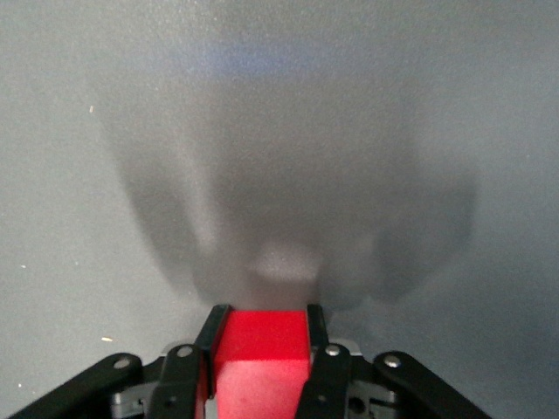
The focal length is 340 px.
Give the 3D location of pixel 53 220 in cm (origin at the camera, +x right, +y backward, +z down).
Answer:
(-9.7, -14.2, 0.4)

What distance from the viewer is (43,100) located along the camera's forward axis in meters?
0.127

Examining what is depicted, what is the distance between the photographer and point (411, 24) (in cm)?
11.7

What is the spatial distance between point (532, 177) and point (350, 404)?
0.111 meters

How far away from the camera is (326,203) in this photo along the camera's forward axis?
0.452 ft

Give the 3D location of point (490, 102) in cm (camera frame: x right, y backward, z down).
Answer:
(7.7, -12.4, -4.0)

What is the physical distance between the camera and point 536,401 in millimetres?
167

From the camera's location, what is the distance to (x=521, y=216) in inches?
5.43

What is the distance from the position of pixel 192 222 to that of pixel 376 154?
0.079 metres

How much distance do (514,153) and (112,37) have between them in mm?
156

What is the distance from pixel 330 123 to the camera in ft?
0.420

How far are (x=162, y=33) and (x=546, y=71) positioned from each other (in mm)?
138

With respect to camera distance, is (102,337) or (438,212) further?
(102,337)

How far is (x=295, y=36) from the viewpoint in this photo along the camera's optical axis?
4.68 inches

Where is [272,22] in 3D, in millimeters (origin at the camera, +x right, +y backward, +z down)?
(-3, -118, -66)

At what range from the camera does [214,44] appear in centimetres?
12.0

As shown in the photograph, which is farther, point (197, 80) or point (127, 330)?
point (127, 330)

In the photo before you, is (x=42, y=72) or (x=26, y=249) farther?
(x=26, y=249)

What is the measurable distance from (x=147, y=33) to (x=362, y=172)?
0.309ft

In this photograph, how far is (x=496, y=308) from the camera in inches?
5.95

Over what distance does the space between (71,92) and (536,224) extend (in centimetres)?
19.2
